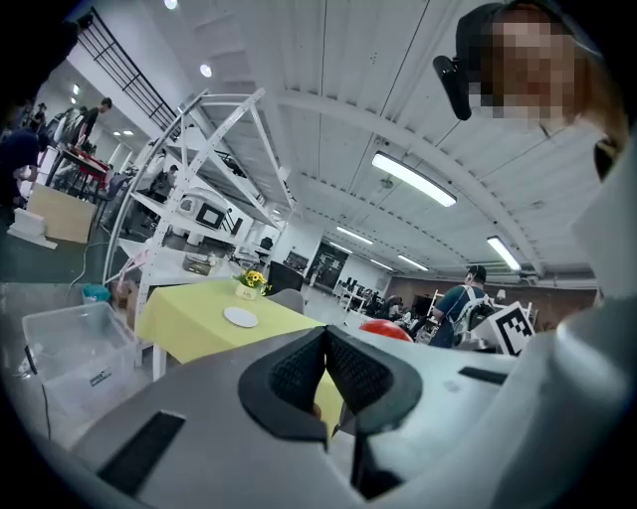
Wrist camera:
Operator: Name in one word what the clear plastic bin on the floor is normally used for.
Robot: Storage
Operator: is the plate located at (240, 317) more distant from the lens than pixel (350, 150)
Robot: nope
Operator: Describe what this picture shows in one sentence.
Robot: A wide-angle view past a gripper's black jaws shows a busy indoor workspace with a table covered in a yellow cloth, white metal shelving, a clear plastic bin and several people under bright ceiling lights.
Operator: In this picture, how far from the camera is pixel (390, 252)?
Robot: 4.84 m
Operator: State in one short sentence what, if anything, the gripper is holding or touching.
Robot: The gripper's black jaws are closed together and don't appear to be holding anything.
